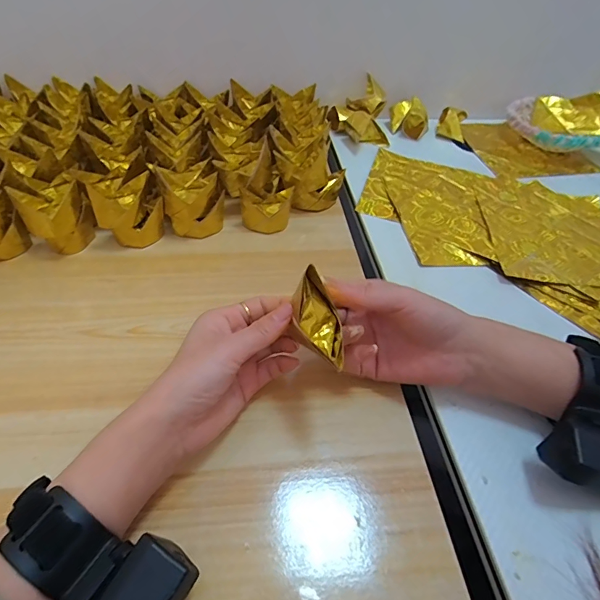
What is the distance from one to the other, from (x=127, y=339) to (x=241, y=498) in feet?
0.522

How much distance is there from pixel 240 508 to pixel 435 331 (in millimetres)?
171

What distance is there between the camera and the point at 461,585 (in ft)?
0.818

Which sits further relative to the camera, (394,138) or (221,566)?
(394,138)

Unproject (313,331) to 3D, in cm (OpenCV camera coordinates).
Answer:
(0.7, 2.0, 26.6)

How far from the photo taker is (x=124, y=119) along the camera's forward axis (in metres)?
0.476

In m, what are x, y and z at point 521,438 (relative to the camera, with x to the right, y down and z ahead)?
(0.154, 0.097, 0.305)

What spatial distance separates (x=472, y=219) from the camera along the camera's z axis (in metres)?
0.457

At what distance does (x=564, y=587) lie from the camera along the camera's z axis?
0.247 meters

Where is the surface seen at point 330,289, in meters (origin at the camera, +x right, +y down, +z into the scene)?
(0.019, -0.007, 0.278)

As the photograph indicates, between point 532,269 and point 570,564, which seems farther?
point 532,269

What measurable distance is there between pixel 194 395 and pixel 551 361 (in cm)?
23.2

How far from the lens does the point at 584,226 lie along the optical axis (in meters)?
0.467

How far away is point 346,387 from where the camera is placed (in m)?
0.323

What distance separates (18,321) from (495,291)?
430 millimetres

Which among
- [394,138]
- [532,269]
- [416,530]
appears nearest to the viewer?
[416,530]

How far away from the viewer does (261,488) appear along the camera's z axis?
0.891 feet

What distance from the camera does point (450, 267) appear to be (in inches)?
16.21

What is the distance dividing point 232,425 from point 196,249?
0.195m

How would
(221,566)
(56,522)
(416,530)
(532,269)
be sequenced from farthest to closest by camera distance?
(532,269) > (416,530) > (221,566) > (56,522)

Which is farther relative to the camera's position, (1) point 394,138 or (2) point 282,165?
(1) point 394,138

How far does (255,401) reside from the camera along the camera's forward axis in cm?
31.1

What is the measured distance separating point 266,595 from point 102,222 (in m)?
0.325
